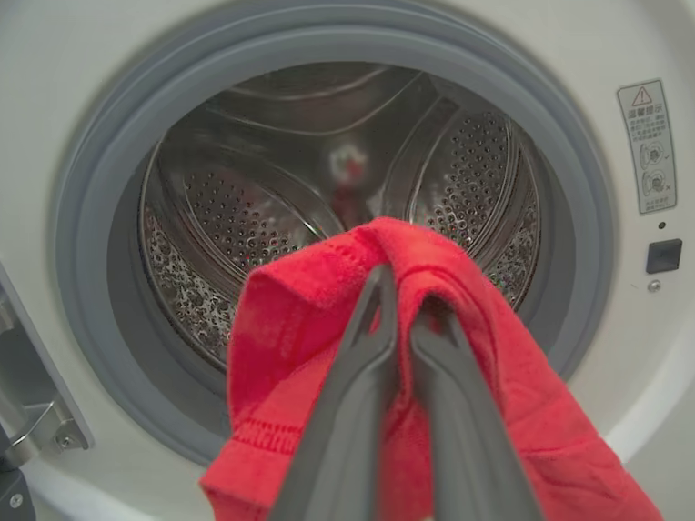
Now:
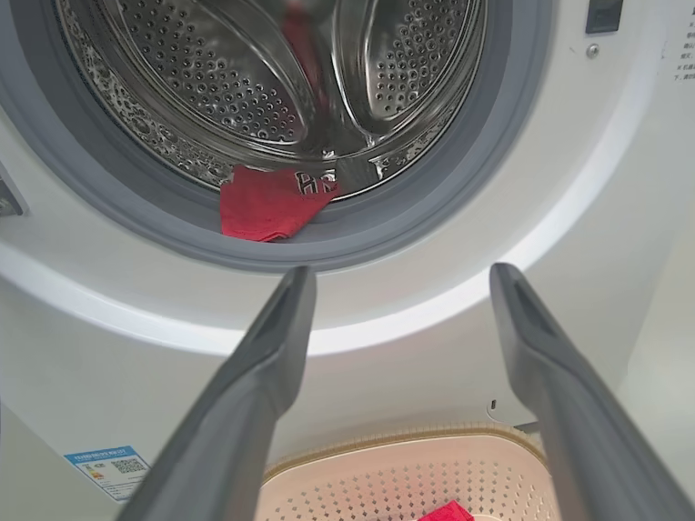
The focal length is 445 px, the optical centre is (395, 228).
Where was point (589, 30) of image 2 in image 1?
[650, 269]
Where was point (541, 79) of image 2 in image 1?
[604, 310]
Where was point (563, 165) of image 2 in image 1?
[629, 387]
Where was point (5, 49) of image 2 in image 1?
[96, 307]
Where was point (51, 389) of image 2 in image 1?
out of view
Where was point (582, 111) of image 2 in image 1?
[646, 338]
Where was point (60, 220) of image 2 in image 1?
[122, 449]
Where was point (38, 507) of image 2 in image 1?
out of view
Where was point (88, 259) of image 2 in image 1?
[143, 483]
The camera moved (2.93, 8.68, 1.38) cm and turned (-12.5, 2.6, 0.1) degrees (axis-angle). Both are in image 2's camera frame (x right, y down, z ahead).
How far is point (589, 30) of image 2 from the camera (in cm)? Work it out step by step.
Match in image 1: (650, 269)
Lens distortion: small
Corrected for the turn = (650, 269) rotated by (12.5, -2.6, -0.1) degrees = (625, 171)
Shift in y = 171 − 30 = 141 px
Pixels from centre = 171 − 228 = -57 px
Depth = (focal length × move down − pixels from centre × move ahead) / shift = (445 × 8.68 − (-57) × 1.38) / 141 = (3862.6 − (-78.66)) / 141 = 3941.26 / 141 = 28.0 cm
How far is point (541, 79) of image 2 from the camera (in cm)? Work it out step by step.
Match in image 1: (604, 310)
Lens distortion: small
Corrected for the turn = (604, 310) rotated by (12.5, -2.6, -0.1) degrees = (577, 211)
Shift in y = 211 − 79 = 132 px
Pixels from centre = 211 − 228 = -17 px
Depth = (focal length × move down − pixels from centre × move ahead) / shift = (445 × 8.68 − (-17) × 1.38) / 132 = (3862.6 − (-23.46)) / 132 = 3886.06 / 132 = 29.4 cm
